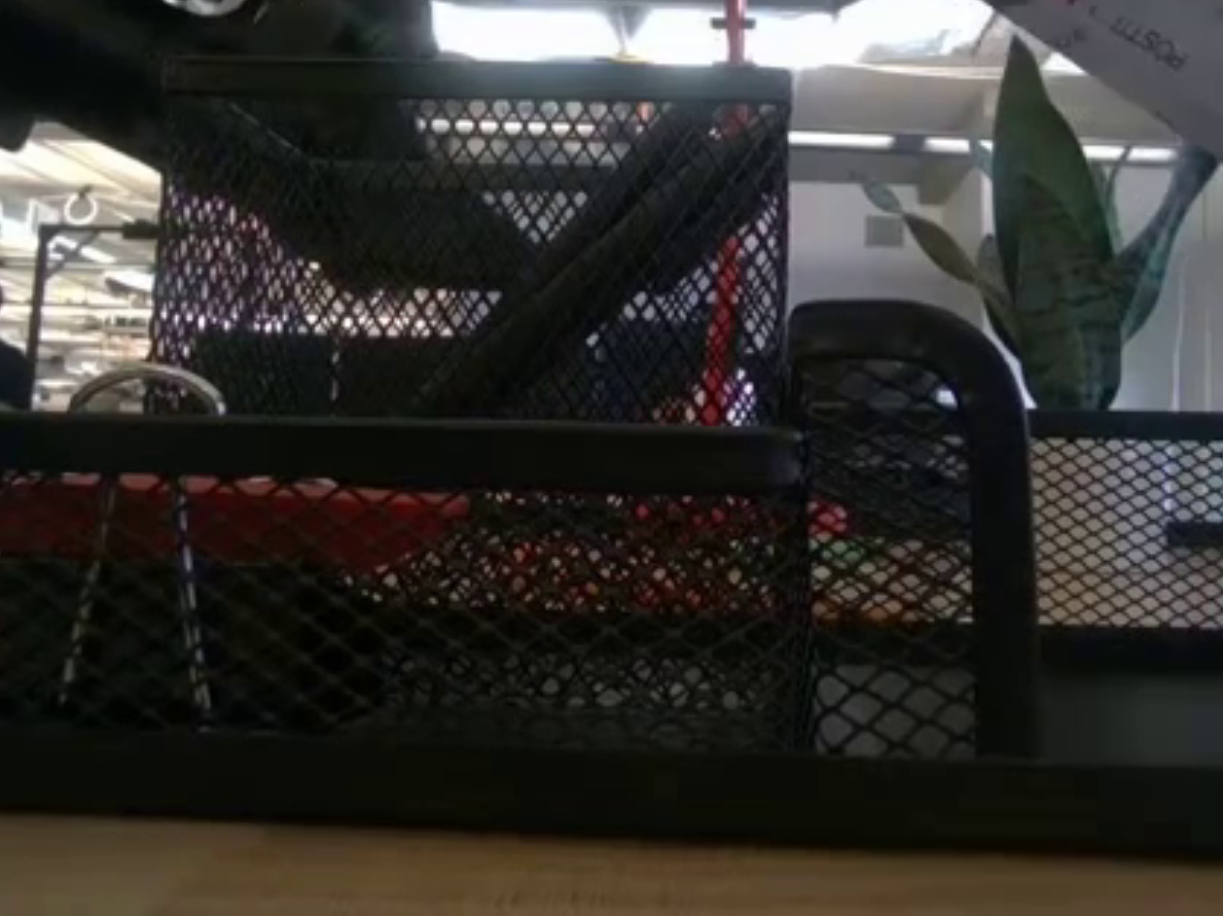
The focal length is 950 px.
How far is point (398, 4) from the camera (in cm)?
35.8
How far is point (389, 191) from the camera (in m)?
0.348
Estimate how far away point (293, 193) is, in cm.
37.0
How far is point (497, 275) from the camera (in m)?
0.382
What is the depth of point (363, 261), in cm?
38.0
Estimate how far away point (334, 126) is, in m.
0.324
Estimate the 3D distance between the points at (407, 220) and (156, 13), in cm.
11.7
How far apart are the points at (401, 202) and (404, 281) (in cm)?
4.6
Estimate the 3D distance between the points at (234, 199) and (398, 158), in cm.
6.5
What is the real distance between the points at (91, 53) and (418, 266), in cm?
12.9
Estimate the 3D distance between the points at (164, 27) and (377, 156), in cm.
9.1
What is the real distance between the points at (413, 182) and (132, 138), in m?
0.095
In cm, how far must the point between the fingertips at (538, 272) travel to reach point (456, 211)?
4.1
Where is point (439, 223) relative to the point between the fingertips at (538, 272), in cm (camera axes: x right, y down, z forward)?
-3.1, -1.5, -2.7
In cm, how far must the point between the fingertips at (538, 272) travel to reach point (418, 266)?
4.9
